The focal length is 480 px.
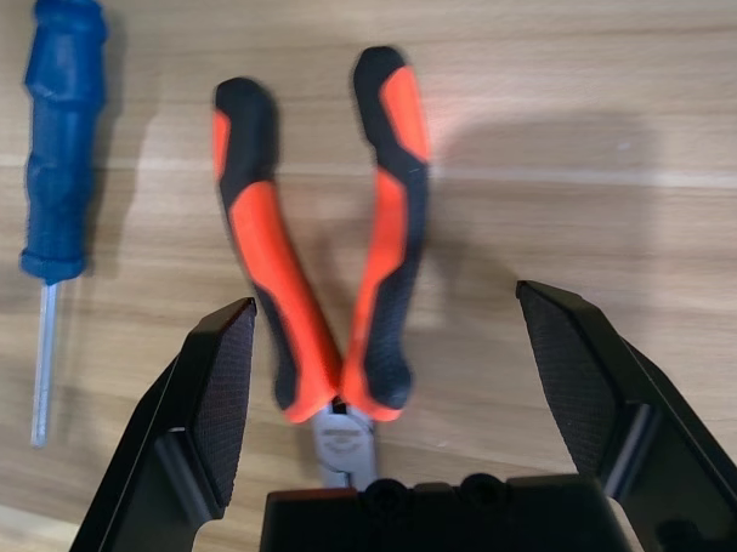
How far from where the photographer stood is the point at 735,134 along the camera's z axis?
12.8cm

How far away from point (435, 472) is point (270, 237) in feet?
0.309

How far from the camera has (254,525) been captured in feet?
0.595

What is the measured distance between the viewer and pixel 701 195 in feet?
0.431

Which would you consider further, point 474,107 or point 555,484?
point 474,107

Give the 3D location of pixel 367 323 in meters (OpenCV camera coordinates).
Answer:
(0.000, 0.014, 0.137)

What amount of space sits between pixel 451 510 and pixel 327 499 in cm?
1.7

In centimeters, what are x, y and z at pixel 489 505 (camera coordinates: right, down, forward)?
(1.6, 3.1, 6.5)

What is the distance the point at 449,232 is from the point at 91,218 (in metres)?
0.137

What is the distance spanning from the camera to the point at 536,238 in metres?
0.143

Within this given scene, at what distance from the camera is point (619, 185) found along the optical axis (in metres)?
0.136

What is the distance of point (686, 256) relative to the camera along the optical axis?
134mm

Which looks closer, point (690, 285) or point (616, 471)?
point (616, 471)

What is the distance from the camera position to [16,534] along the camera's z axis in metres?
0.214

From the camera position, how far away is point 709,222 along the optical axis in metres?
0.132

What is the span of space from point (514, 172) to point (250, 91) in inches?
3.24

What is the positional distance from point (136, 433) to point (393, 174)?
9.1 centimetres

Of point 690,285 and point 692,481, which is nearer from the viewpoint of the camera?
point 692,481

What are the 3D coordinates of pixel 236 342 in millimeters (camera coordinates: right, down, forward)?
(-31, 16, 111)

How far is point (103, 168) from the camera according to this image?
179 mm

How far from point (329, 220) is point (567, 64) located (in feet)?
0.275
